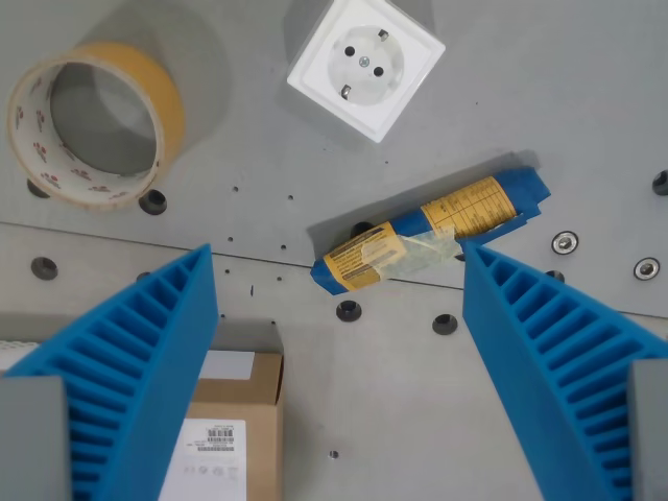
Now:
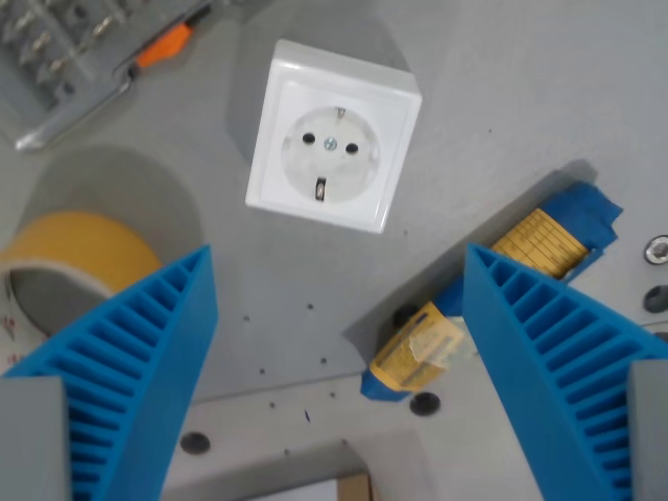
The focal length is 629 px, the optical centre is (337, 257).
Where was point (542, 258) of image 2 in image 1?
[482, 210]
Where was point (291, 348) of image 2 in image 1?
[262, 227]
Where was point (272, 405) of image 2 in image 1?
[227, 272]
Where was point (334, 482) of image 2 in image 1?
[253, 354]
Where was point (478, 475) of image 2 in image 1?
[368, 385]
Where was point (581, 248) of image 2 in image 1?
[513, 211]
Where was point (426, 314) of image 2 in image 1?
[381, 229]
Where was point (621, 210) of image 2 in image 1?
[549, 194]
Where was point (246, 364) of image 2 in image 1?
[220, 229]
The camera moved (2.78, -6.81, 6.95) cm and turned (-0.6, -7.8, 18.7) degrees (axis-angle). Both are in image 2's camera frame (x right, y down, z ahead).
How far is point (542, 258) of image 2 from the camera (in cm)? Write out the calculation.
Same point in image 1: (482, 210)
Lens distortion: small
Without the rotation = (482, 210) rotated by (0.6, 7.8, -18.7) degrees = (549, 141)
Shift in y = 141 - 258 = -117 px
Pixels from centre = 141 - 257 = -116 px
Depth = (focal length × move down - pixels from centre × move ahead) / shift = (629 × (-6.81) - (-116) × 6.95) / (-117) = (-4283.49 - (-806.2)) / (-117) = -3477.29 / (-117) = 29.7 cm
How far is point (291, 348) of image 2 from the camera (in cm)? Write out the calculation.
Same point in image 1: (262, 227)
Lens distortion: small
Without the rotation = (262, 227) rotated by (0.6, 7.8, -18.7) degrees = (340, 232)
Shift in y = 232 - 348 = -116 px
Pixels from centre = 232 - 257 = -25 px
Depth = (focal length × move down - pixels from centre × move ahead) / shift = (629 × (-6.81) - (-25) × 6.95) / (-116) = (-4283.49 - (-173.75)) / (-116) = -4109.74 / (-116) = 35.4 cm
